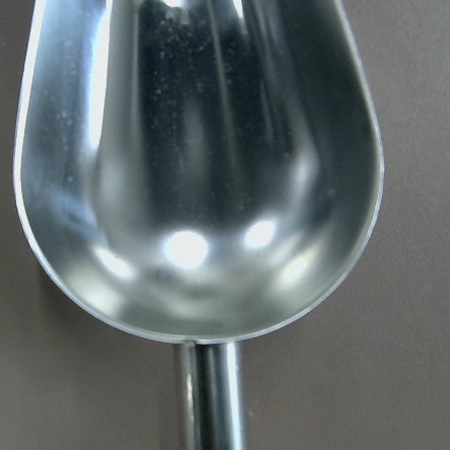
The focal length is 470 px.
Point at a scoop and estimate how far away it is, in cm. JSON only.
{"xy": [200, 158], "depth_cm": 15.5}
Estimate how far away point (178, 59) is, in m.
0.16
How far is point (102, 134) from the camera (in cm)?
15.2
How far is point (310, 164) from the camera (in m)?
0.15
